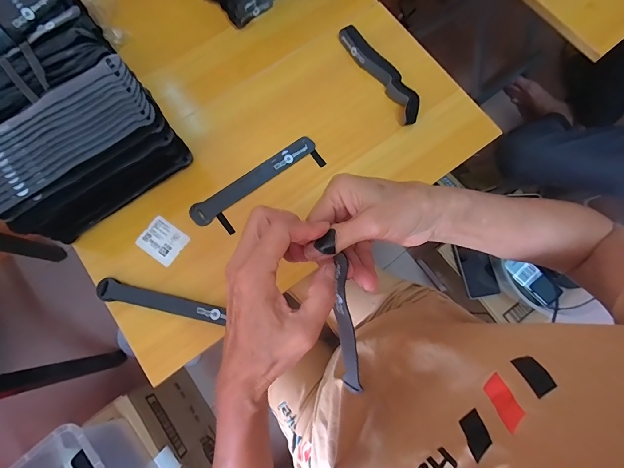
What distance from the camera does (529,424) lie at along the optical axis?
0.636ft

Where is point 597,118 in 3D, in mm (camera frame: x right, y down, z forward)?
(824, -334, 936)

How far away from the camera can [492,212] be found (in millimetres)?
269

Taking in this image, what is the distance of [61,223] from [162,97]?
38.3 cm

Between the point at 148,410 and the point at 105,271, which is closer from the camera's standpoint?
the point at 105,271

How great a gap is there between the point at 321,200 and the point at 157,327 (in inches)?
12.22

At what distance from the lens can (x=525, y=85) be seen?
3.285 ft

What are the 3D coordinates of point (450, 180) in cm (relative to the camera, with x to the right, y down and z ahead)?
(39.6, -15.3, 93.0)

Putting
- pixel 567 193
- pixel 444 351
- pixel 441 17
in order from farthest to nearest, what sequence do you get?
1. pixel 441 17
2. pixel 567 193
3. pixel 444 351

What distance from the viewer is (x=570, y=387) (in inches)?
7.83

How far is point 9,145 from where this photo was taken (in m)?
0.339

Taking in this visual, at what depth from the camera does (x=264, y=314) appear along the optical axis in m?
0.204

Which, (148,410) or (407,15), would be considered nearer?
(148,410)

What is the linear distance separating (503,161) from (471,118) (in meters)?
0.317

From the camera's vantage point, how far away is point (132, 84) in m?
0.358

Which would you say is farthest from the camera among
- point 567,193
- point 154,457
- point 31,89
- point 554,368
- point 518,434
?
point 567,193

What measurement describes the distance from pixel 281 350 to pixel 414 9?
4.465 ft

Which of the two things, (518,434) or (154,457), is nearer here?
(518,434)

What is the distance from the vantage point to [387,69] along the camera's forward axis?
1.597 ft

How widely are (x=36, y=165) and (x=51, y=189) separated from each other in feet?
0.091

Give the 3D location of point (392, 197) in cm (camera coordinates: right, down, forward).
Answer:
(5.8, -2.7, 23.5)

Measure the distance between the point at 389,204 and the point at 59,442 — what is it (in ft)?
2.336

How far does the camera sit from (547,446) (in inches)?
7.00
